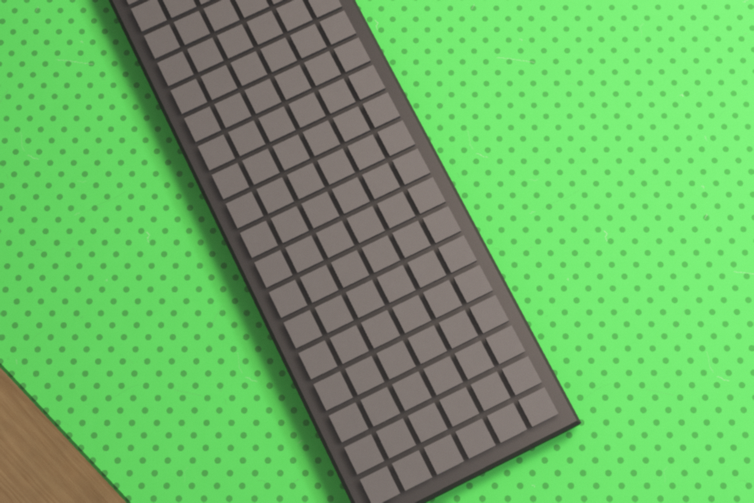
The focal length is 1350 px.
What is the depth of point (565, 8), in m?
0.80
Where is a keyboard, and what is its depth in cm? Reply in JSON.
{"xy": [349, 241], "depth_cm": 74.9}
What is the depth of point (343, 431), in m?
0.72
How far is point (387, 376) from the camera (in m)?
0.73
